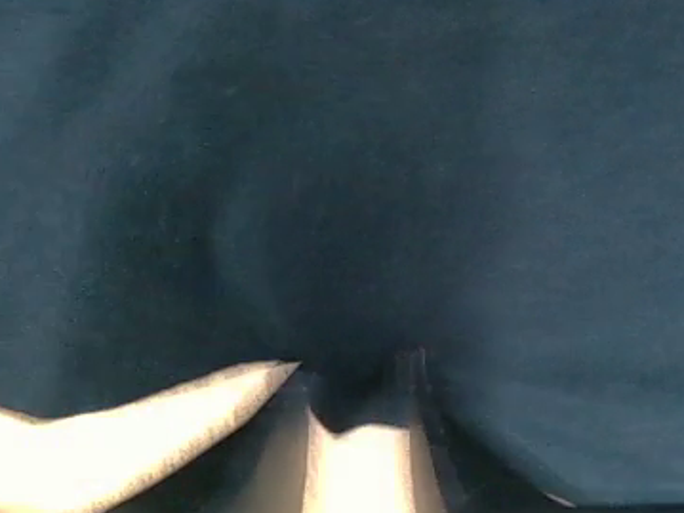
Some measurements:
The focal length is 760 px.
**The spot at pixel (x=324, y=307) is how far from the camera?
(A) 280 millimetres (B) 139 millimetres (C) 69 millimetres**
B

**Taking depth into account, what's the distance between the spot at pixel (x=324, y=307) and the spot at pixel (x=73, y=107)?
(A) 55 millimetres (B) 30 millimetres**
A

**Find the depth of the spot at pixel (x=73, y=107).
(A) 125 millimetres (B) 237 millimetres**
A

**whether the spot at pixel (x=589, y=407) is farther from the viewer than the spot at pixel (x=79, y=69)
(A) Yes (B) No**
A

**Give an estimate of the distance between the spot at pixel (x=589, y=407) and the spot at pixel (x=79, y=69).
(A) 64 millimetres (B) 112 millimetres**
B

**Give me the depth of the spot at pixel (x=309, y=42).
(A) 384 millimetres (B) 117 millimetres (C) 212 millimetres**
B

